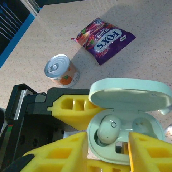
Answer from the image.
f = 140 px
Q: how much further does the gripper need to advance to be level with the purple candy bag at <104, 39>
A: Estimated 0.351 metres.
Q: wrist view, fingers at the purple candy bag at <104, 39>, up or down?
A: That's a move up.
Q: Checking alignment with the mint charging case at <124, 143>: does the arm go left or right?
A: It's right for the mint charging case at <124, 143>.
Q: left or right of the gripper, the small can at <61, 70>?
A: For the small can at <61, 70>, it's left.
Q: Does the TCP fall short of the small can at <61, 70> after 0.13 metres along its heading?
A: Yes.
